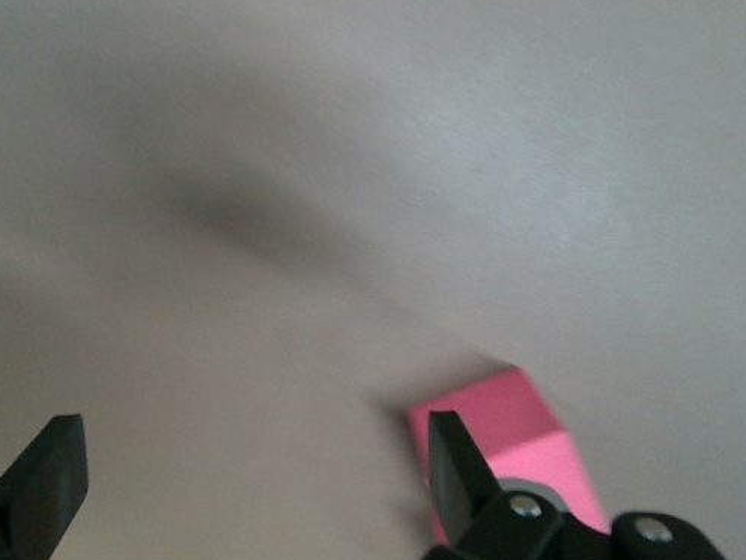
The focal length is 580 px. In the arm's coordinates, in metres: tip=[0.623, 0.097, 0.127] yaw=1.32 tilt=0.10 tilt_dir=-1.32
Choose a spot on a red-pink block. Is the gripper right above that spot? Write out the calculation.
Red-pink block: pixel (522, 440)
Where the gripper would land: (295, 287)
Gap right in the image ~ 0.098 m
Gap up in the image ~ -0.049 m
Image right, in the arm's axes = (cos(yaw), sin(yaw)) = (cos(1.32), sin(1.32)) = (0.248, 0.969)
Image up, in the arm's axes = (-sin(yaw), cos(yaw)) = (-0.969, 0.248)
Move = gap right * image right + gap up * image up = 0.098 * (0.248, 0.969) + (-0.049) * (-0.969, 0.248) = (0.072, 0.083) m
New position = tip + move = (0.623, 0.097) + (0.072, 0.083) = (0.695, 0.180) m
Distance to move = sqrt(0.072**2 + 0.083**2) = 0.110 m
Lined up (within 0.02 m)? 0.110 >= 0.02, so no
